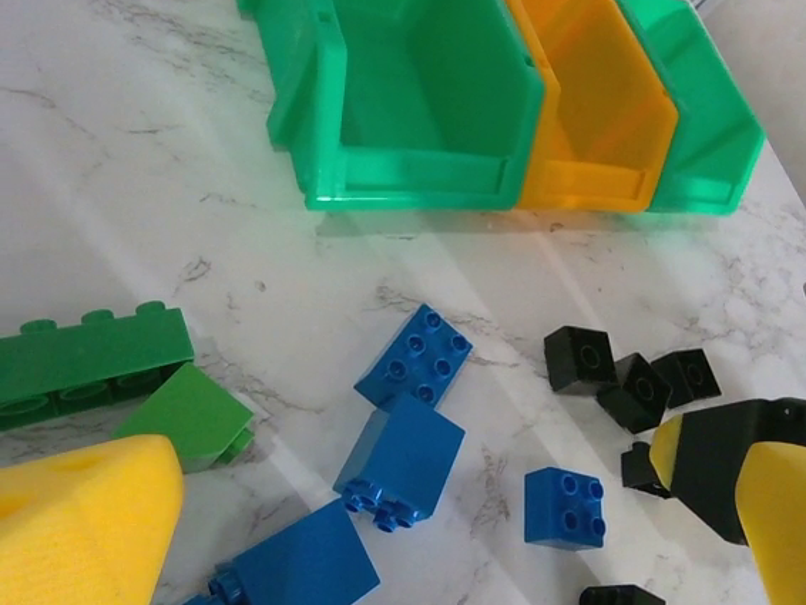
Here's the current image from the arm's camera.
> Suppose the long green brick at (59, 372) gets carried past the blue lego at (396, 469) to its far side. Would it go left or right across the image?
right
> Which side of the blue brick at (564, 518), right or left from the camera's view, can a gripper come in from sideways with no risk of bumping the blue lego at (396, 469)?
right
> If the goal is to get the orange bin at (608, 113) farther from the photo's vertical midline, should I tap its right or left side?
left
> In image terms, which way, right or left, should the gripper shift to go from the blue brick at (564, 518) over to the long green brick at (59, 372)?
left
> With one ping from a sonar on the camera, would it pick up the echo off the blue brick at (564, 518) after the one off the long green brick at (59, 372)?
yes
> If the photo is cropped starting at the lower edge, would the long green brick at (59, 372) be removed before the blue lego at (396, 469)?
no
